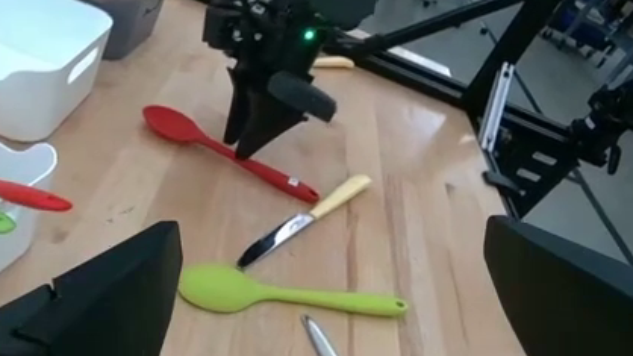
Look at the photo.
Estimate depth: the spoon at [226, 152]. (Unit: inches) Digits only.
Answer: 19.5
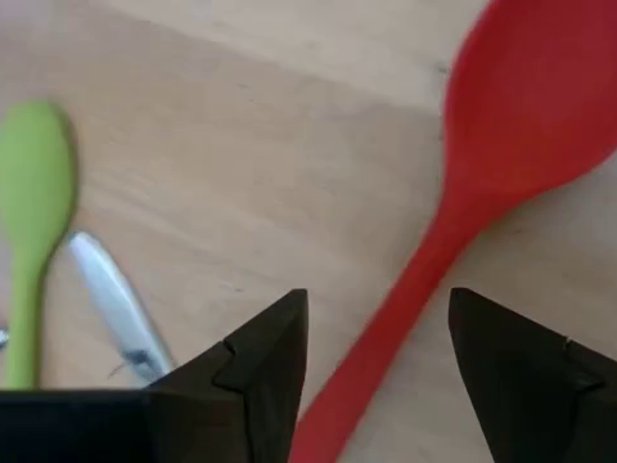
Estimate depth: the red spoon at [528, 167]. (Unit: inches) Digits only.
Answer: 4.1
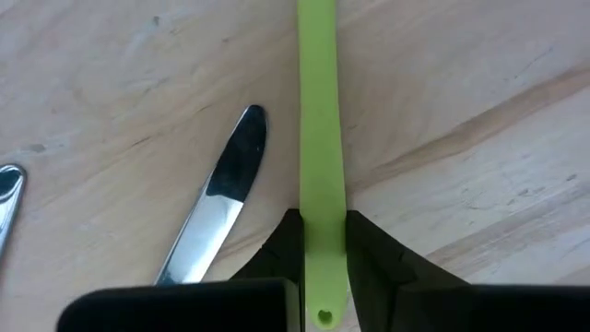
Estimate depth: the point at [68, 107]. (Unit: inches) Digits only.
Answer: 2.7
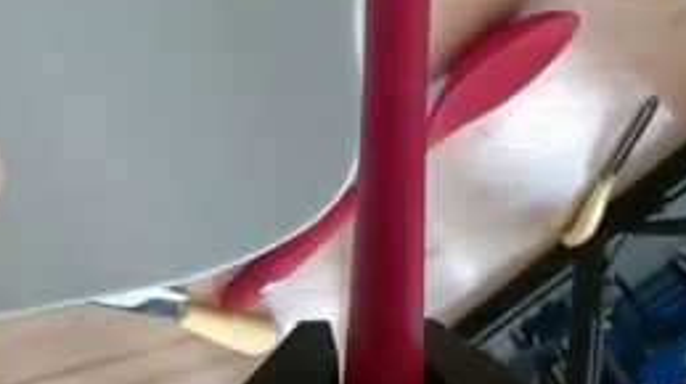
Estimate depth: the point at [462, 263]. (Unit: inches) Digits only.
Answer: 23.2
